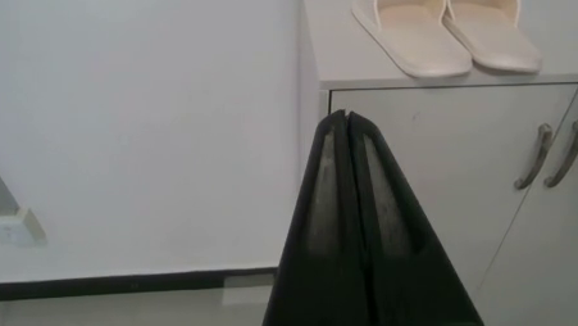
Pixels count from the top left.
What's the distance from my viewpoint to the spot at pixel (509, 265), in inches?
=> 20.3
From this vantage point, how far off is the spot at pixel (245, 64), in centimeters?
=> 57.0
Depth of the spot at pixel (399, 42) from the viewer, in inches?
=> 13.2
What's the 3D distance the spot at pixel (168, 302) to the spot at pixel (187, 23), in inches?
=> 23.4
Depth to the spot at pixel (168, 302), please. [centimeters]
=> 88.2
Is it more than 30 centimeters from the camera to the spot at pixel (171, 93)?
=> yes
